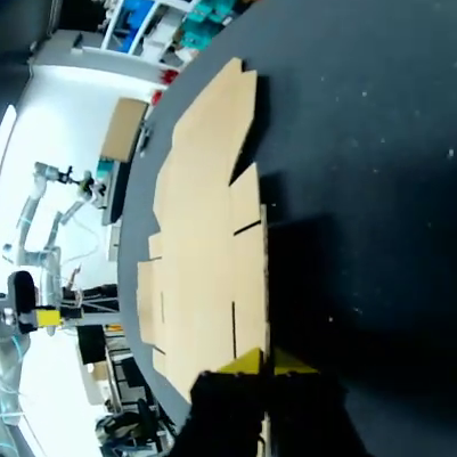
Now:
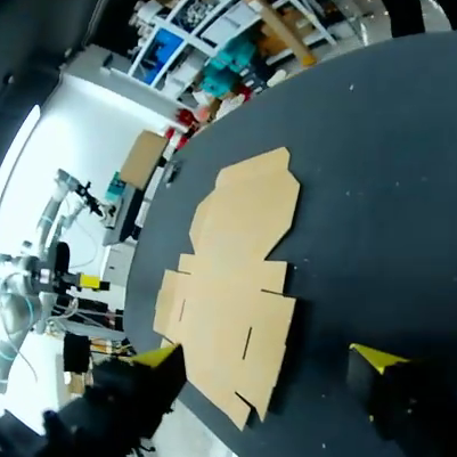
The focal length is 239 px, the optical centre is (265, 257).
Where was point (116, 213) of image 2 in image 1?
[107, 191]
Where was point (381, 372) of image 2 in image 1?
on the gripper
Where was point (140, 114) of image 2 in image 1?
[122, 84]
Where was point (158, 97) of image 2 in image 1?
[139, 63]
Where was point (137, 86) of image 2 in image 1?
[113, 57]
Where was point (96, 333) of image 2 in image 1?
[109, 319]
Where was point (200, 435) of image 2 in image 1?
hidden
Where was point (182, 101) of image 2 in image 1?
[165, 63]
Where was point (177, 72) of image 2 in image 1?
[153, 34]
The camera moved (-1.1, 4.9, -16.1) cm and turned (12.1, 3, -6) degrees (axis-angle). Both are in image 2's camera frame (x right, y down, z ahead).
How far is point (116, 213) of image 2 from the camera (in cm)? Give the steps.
Same point in image 1: (107, 191)
Lens distortion: too large to triangulate
Estimated depth ≈ 156.3 cm
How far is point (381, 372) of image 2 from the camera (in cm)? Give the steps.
Same point in image 1: it moves with the camera, so can't triangulate
Estimated depth ≈ 7.0 cm
